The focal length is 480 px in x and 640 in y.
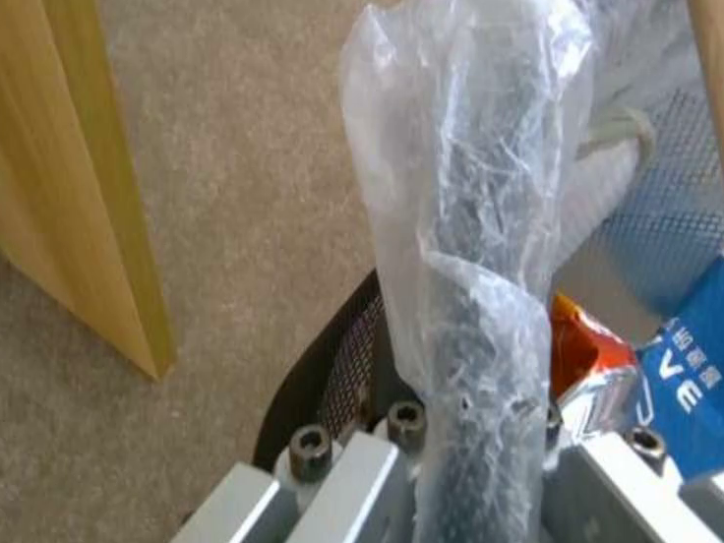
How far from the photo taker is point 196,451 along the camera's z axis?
0.430 m

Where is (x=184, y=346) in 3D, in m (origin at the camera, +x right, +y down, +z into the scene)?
(-0.170, 0.055, 0.470)

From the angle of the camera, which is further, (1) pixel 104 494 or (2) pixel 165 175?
(2) pixel 165 175

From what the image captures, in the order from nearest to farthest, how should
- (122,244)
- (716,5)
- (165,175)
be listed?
(716,5), (122,244), (165,175)

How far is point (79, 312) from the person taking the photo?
1.475ft

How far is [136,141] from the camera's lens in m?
0.566

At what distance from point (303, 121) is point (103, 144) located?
0.379 m

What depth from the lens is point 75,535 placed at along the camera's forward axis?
38.4 cm

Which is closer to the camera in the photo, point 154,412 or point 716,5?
point 716,5

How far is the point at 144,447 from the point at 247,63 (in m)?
0.404

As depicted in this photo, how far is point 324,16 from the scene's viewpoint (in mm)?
745

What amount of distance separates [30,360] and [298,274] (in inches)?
9.78

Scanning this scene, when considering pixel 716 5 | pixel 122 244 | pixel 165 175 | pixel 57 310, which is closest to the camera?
pixel 716 5

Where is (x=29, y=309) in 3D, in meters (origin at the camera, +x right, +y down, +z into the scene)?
(-0.305, 0.027, 0.458)

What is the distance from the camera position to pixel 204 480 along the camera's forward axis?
0.420 m

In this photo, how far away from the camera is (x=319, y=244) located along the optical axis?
55.5 cm

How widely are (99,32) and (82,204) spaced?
0.309 feet

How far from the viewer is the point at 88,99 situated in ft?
0.835

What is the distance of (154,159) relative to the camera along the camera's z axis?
560 mm

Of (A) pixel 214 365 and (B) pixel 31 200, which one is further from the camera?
(A) pixel 214 365

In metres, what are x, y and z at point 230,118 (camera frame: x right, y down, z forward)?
(-0.161, -0.141, 0.611)

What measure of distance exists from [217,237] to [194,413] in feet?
0.499

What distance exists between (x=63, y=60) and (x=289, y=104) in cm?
42.4
